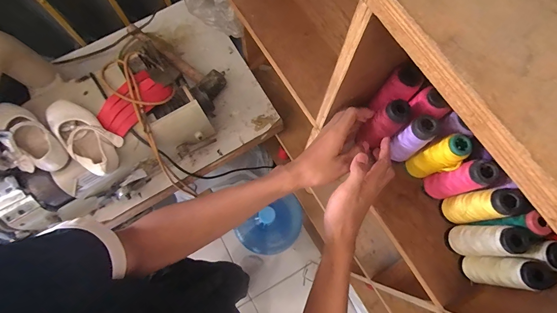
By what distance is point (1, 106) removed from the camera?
0.567m

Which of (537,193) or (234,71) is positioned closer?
(537,193)

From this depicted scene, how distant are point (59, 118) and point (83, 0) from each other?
0.800m

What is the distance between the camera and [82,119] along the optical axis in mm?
577

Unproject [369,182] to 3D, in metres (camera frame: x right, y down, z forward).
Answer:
(0.119, 0.034, 0.377)

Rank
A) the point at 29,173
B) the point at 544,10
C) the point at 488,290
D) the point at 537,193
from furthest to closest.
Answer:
the point at 29,173 > the point at 488,290 > the point at 544,10 > the point at 537,193

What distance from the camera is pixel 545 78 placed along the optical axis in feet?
0.642

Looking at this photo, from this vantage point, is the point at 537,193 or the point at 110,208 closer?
the point at 537,193

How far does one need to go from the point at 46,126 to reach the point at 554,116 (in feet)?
2.437

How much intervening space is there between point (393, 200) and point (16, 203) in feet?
2.365

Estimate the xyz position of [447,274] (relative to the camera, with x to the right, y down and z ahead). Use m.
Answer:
(0.253, 0.176, 0.431)

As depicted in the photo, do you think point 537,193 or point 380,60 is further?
point 380,60

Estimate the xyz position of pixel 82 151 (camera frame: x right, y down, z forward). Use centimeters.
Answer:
(-39.2, -1.0, 57.5)

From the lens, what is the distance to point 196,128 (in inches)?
26.63

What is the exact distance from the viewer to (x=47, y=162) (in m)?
0.542

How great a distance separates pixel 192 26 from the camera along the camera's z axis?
2.670 ft

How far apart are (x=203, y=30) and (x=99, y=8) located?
2.284ft

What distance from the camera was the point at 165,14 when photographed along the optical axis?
82.0cm

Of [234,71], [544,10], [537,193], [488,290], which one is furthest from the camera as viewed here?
[234,71]

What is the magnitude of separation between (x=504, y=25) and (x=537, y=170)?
0.106 m

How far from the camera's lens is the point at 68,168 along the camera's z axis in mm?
585

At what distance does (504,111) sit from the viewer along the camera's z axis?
0.616ft

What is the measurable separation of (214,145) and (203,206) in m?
0.386
